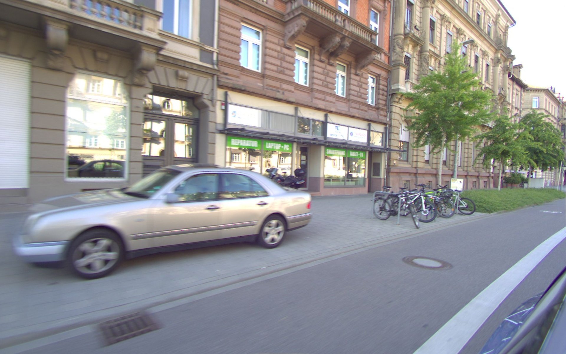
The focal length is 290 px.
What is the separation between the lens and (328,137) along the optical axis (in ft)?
49.5

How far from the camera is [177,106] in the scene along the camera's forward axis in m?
13.4

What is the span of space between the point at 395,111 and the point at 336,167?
5.82 meters

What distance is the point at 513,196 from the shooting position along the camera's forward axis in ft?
49.7

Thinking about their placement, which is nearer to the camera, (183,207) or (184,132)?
(183,207)

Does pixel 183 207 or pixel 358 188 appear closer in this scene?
pixel 183 207

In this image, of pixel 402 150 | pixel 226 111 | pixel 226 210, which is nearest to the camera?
pixel 226 210

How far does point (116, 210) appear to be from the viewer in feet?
12.8

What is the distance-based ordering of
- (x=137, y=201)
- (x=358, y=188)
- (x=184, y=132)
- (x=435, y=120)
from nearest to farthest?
(x=137, y=201) < (x=184, y=132) < (x=435, y=120) < (x=358, y=188)

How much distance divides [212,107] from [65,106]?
14.8 ft

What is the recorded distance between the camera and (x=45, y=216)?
347 centimetres

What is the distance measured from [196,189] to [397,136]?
1666cm

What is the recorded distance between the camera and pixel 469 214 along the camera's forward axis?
35.4 feet

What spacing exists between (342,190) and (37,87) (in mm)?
13213

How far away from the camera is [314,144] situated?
15.3 meters

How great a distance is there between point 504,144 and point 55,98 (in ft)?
79.6

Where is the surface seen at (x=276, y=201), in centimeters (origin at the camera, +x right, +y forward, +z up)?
(-6, 543, -49)

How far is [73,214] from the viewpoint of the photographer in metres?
3.60

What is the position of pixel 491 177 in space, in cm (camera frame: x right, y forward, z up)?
(2305, 3182, -39)

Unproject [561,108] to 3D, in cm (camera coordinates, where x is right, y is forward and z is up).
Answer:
(5590, 5799, 1241)

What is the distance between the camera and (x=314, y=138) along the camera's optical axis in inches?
498

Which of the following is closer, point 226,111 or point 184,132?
point 226,111

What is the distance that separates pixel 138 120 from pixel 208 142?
2.52 m
